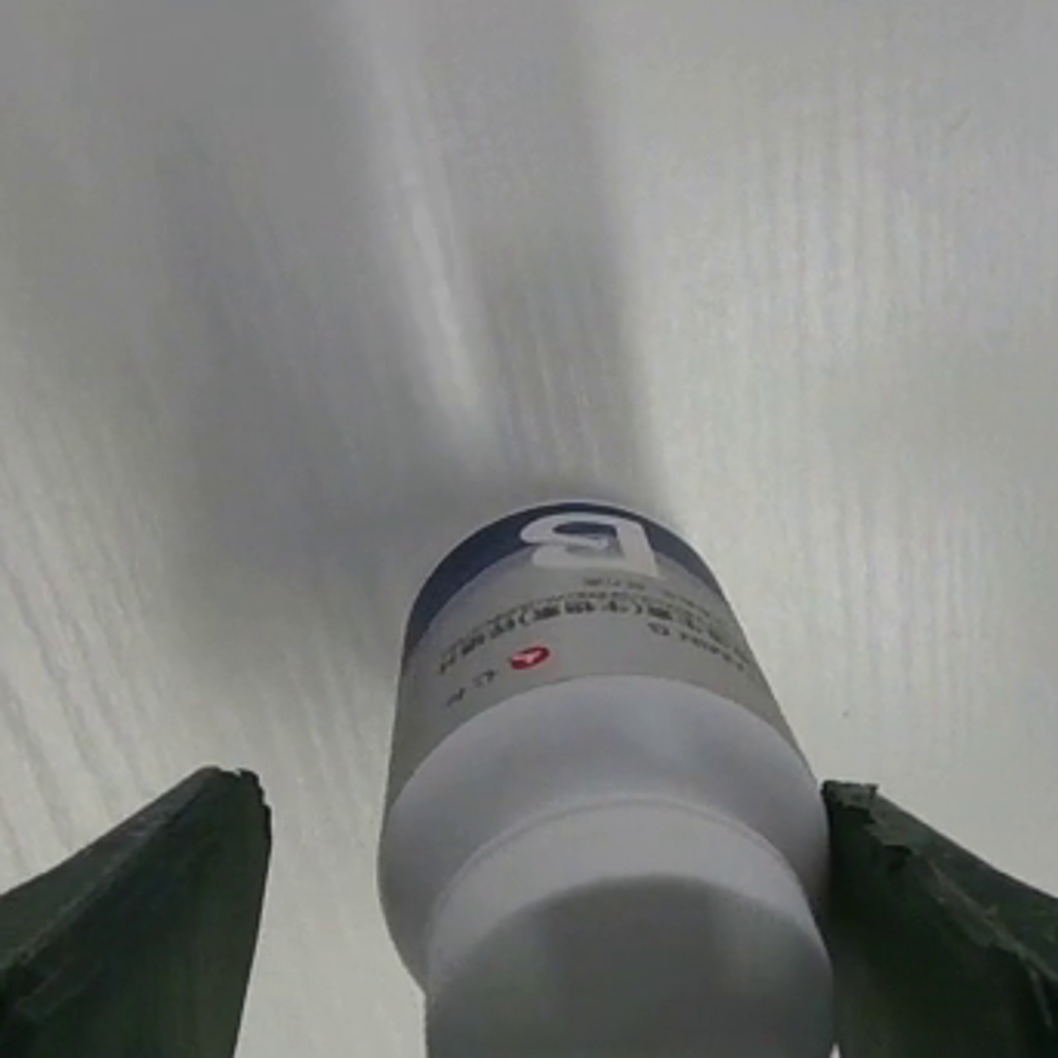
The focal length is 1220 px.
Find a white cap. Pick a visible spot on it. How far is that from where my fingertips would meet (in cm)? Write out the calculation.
Where the fingertips would meet: at (536, 806), depth: about 14.9 cm
White cap: at (627, 960), depth: about 10.5 cm
Forward = object depth - fingertip depth = 10.5 - 14.9 = -4.4 cm
Right of the fingertips: about 0.9 cm
Down from the fingertips: about 0.8 cm
Straight-line distance = sqrt(forward^2 + right^2 + down^2) = sqrt((-4.4)^2 + 0.9^2 + 0.8^2) = 4.6 cm
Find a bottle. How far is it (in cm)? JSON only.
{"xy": [606, 828], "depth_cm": 10.6}
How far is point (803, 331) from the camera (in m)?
0.182
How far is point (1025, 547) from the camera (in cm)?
20.3
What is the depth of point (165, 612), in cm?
17.8
